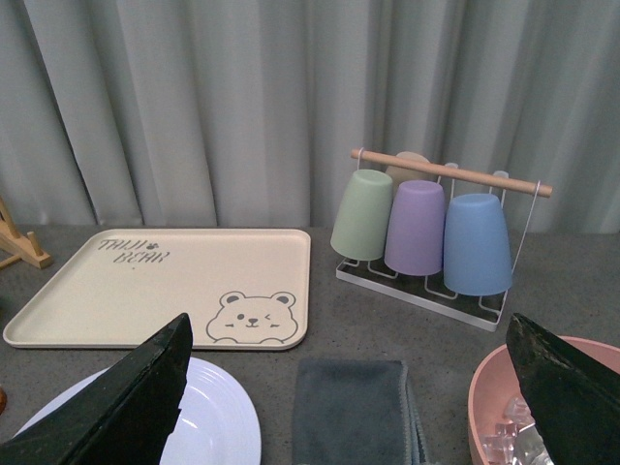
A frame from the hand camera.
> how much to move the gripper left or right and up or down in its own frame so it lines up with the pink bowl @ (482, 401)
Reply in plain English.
To line the gripper up with the pink bowl @ (482, 401) in its own frame, it should move 13.7 cm to the right and 21.2 cm down.
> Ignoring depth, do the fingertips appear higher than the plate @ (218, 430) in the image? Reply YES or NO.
YES.
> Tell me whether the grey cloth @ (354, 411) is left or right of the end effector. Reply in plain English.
For alignment with the grey cloth @ (354, 411), the direction of travel is right.
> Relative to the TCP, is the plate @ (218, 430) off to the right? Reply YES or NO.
NO
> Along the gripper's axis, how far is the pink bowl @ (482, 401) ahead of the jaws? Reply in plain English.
The forward distance from the fingertips along the tool axis to the pink bowl @ (482, 401) is 13.5 cm.
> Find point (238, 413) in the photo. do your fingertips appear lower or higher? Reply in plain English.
The fingertips are higher in the photo.
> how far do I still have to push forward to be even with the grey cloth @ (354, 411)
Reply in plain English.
Ignoring sideways offset, the grey cloth @ (354, 411) is ahead of the fingertips along the tool axis by 16.3 cm.
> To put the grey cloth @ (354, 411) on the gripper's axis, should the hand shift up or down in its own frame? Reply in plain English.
For pointing at the grey cloth @ (354, 411), the required vertical shift in gripper coordinates is down.
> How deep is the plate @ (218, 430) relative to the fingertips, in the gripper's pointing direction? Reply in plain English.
Projected onto the approach axis, the distance from the fingertips to the plate @ (218, 430) comes to 14.0 cm.
